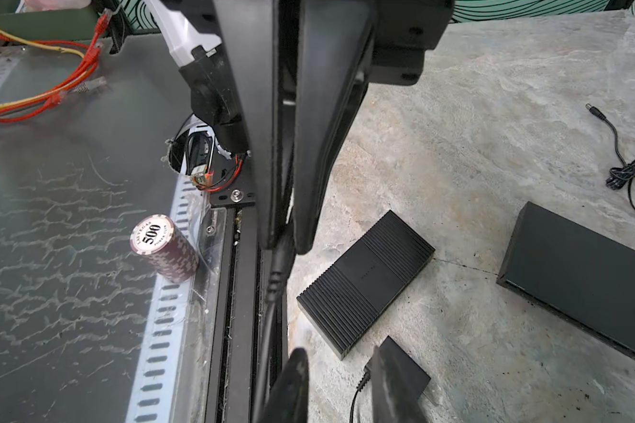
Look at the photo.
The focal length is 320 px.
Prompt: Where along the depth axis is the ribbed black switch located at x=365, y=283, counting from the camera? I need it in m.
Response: 0.329

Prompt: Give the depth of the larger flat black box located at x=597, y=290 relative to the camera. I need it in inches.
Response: 12.7

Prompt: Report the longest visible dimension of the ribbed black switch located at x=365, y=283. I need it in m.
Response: 0.140

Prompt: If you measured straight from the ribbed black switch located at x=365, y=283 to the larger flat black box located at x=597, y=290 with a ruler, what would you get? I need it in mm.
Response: 230

